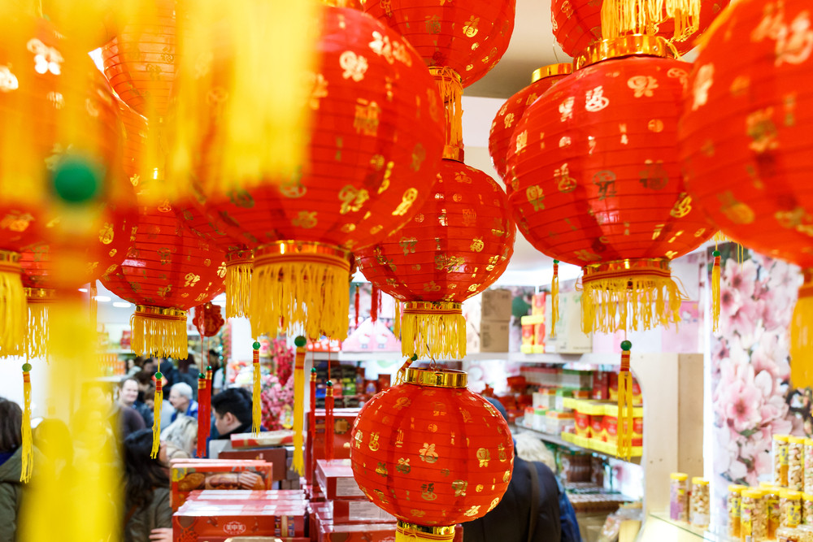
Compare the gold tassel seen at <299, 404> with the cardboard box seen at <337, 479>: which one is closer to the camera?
the gold tassel

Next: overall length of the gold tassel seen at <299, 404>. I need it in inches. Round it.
approximately 7 in

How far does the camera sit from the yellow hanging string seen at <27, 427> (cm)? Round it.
approximately 96 cm

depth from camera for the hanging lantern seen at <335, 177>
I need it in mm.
approximately 778 mm

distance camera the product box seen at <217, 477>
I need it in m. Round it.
approximately 2.51 m

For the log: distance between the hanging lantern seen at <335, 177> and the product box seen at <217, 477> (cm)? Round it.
approximately 196 cm

